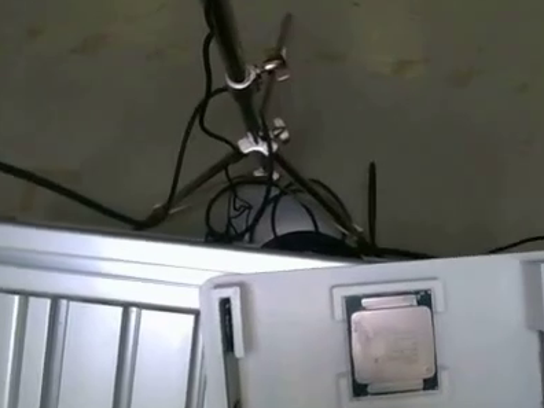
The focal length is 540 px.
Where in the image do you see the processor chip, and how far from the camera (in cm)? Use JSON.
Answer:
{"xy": [392, 342], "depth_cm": 26.9}

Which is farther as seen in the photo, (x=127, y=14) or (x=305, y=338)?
(x=127, y=14)

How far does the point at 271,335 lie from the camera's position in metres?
0.28

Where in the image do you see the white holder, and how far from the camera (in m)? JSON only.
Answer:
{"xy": [478, 324], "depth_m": 0.281}

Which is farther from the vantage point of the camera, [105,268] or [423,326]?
[105,268]

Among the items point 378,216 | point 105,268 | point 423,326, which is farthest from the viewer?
point 378,216

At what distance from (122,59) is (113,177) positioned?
0.848 feet

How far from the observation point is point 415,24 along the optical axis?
1205 mm

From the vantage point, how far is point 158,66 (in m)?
1.20

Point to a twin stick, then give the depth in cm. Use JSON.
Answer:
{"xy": [228, 372], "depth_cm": 26.5}

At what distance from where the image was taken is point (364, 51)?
1198mm

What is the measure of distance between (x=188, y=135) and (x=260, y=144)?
1.464ft

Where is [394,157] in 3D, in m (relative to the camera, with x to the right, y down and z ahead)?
(0.266, -0.100, 1.166)

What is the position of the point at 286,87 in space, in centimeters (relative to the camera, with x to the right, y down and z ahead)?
(3.3, -25.0, 119.0)

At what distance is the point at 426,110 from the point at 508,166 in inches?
8.58

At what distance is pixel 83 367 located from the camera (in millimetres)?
292

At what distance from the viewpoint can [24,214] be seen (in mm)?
1188

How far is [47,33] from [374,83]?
716 mm

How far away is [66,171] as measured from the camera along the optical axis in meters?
1.18

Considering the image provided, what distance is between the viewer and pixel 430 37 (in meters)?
1.20
